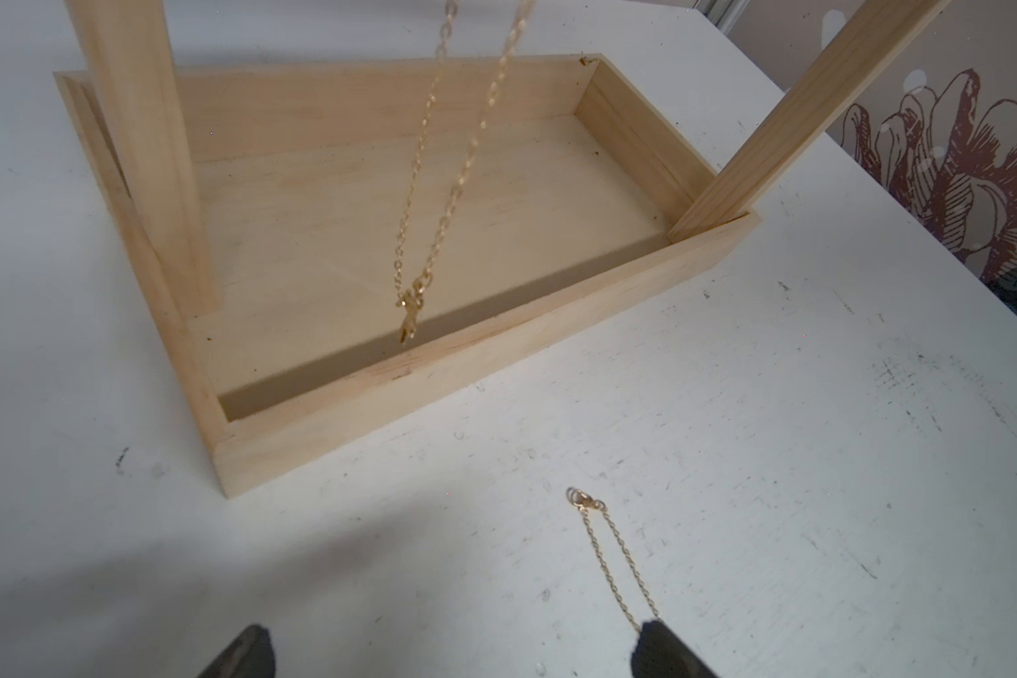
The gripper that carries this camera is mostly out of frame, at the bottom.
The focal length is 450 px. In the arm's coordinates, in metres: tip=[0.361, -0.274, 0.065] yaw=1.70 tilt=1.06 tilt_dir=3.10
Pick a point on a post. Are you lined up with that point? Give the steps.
Post: at (895, 28)
Where the gripper would land, going straight down: (402, 658)
Error right in the image ≈ 0.163 m
Error up in the image ≈ 0.202 m
Image right, in the arm's axes = (cos(yaw), sin(yaw)) = (cos(1.70), sin(1.70)) = (-0.129, 0.992)
Image up, in the arm's axes = (-sin(yaw), cos(yaw)) = (-0.992, -0.129)
Move = error right * image right + error up * image up = 0.163 * (-0.129, 0.992) + 0.202 * (-0.992, -0.129) = (-0.221, 0.136) m
New position = tip + move = (0.361, -0.274) + (-0.221, 0.136) = (0.140, -0.138) m
Length of the move = sqrt((-0.221)^2 + 0.136^2) = 0.259 m
Lined up (within 0.02 m)? 0.259 >= 0.02, so no
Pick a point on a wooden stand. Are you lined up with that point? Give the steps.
Wooden stand: at (253, 164)
Where the gripper would land, going straight down: (402, 658)
Error right in the image ≈ -0.082 m
Error up in the image ≈ 0.184 m
Image right, in the arm's axes = (cos(yaw), sin(yaw)) = (cos(1.70), sin(1.70)) = (-0.129, 0.992)
Image up, in the arm's axes = (-sin(yaw), cos(yaw)) = (-0.992, -0.129)
Move = error right * image right + error up * image up = -0.082 * (-0.129, 0.992) + 0.184 * (-0.992, -0.129) = (-0.172, -0.105) m
New position = tip + move = (0.361, -0.274) + (-0.172, -0.105) = (0.189, -0.379) m
Length of the move = sqrt((-0.172)^2 + (-0.105)^2) = 0.202 m
Lined up (within 0.02 m)? 0.202 >= 0.02, so no
